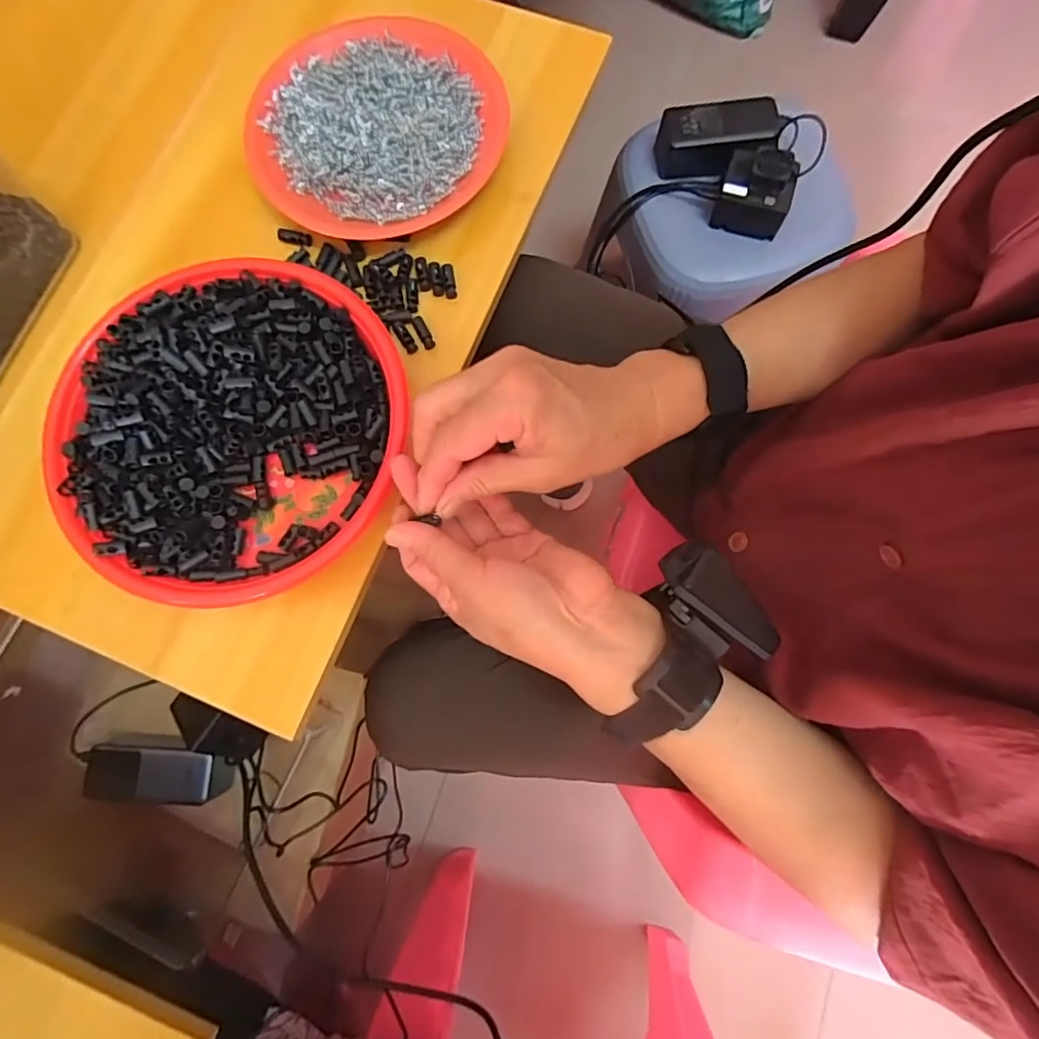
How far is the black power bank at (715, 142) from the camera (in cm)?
62.5
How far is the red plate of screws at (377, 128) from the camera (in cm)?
41.1
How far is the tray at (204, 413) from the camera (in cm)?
36.4
